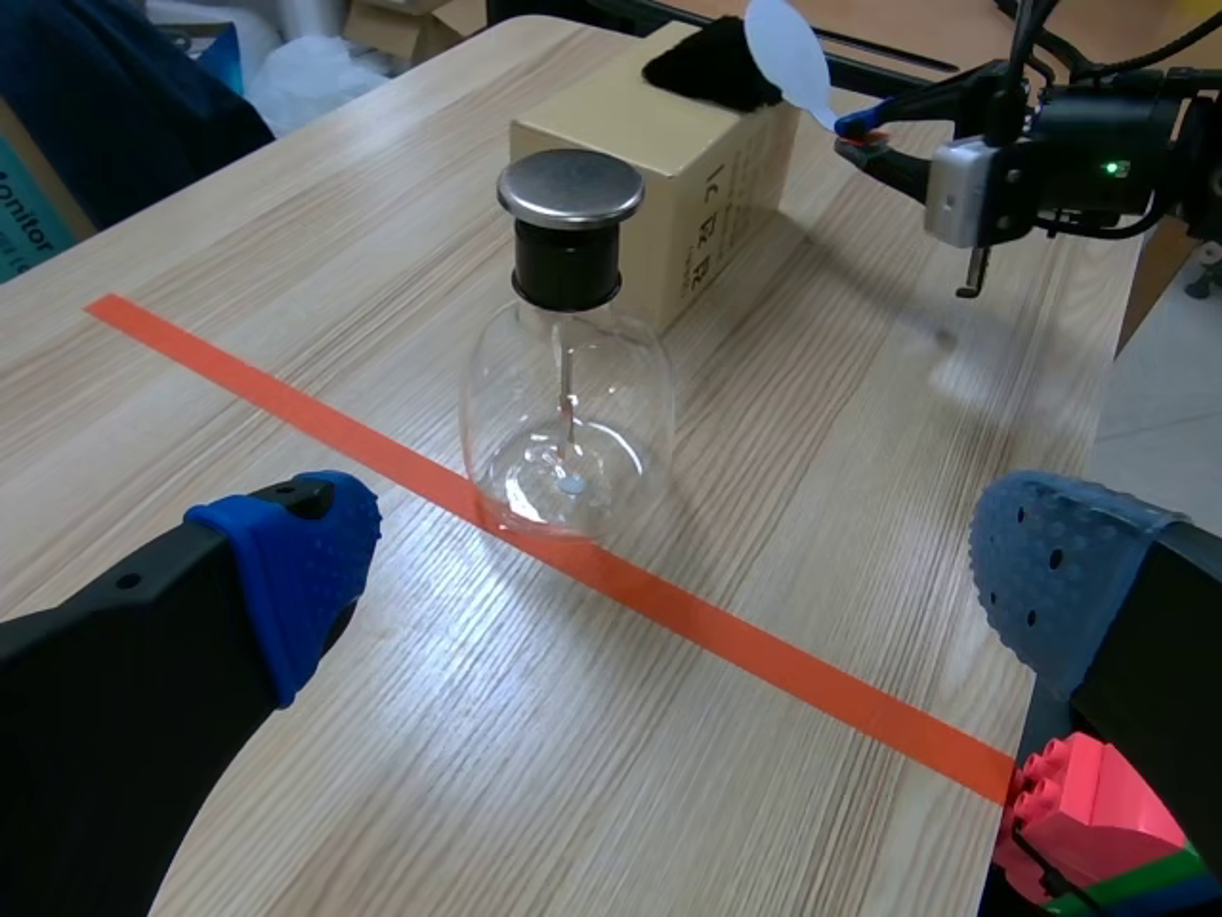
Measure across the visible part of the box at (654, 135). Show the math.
Actual span ≈ 13.2 cm
Edges: (604, 69), (739, 247)
Apparent span = √((739 - 604)² + (247 - 69)²) = 223 px
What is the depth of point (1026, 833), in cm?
26.6
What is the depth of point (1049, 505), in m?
0.091
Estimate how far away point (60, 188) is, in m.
0.508
